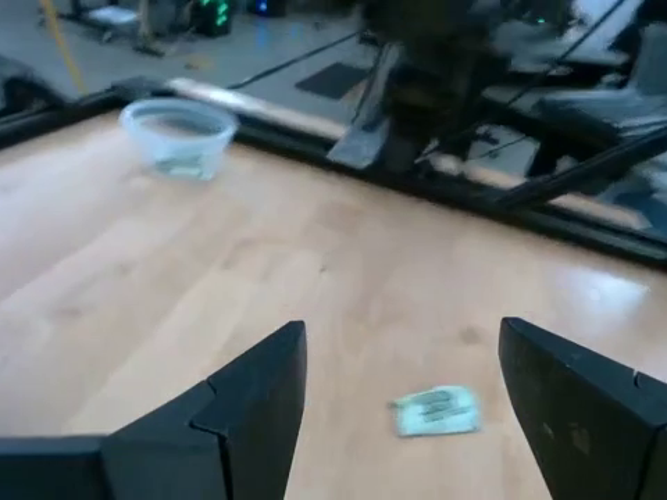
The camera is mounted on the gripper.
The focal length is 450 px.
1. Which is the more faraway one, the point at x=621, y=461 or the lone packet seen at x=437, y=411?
The lone packet seen at x=437, y=411
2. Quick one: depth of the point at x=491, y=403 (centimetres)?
29.4 centimetres
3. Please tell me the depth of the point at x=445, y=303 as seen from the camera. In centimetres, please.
37.6 centimetres
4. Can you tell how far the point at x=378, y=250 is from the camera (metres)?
0.424 metres
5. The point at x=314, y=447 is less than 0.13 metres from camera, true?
Nope
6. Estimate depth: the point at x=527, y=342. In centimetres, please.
8.9 centimetres
